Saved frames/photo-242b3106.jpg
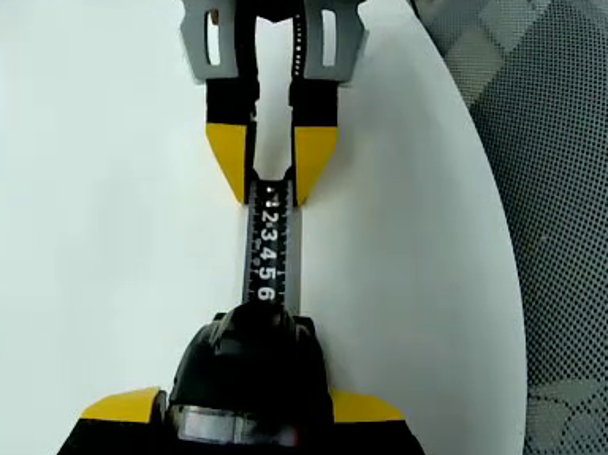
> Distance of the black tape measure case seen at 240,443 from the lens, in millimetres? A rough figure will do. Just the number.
70
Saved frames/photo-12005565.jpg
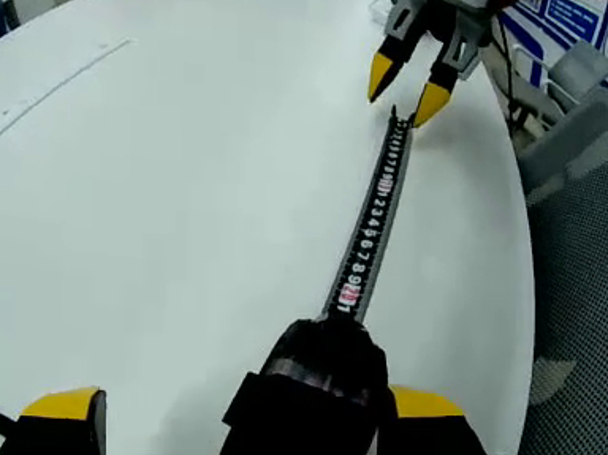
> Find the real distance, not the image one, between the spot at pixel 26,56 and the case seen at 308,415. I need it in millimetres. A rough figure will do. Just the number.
755
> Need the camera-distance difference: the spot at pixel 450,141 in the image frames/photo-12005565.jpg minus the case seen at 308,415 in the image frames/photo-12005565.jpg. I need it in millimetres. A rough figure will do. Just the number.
254
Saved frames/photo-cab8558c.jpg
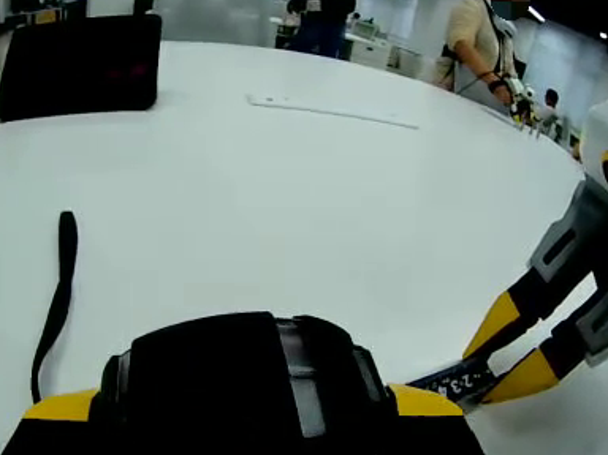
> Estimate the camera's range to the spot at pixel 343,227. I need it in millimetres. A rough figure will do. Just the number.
268
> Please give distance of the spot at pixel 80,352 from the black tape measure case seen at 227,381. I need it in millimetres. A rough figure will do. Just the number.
114
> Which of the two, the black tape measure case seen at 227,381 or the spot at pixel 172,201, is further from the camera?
spot at pixel 172,201
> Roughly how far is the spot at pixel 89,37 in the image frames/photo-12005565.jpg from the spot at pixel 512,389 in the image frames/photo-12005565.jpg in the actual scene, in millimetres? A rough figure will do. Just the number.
773
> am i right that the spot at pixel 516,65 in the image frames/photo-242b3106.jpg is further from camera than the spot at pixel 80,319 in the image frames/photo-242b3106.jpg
Yes.
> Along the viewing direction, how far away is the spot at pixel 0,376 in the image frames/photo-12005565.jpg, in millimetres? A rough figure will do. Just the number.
130
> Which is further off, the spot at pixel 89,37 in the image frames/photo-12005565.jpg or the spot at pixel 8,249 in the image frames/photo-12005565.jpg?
spot at pixel 89,37 in the image frames/photo-12005565.jpg
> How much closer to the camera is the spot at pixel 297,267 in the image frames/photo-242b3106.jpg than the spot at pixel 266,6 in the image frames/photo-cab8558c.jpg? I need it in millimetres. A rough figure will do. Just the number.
953
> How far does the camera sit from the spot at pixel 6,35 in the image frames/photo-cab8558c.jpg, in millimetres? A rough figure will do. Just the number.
2890
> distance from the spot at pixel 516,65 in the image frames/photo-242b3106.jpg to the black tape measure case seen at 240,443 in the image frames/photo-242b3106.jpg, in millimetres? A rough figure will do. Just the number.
302
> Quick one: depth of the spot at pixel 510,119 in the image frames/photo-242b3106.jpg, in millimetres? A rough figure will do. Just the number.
221
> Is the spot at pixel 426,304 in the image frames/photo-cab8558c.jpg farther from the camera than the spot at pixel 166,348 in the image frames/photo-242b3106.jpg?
Yes.
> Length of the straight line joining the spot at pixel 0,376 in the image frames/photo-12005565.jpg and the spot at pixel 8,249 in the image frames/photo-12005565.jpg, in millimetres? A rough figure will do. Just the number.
108
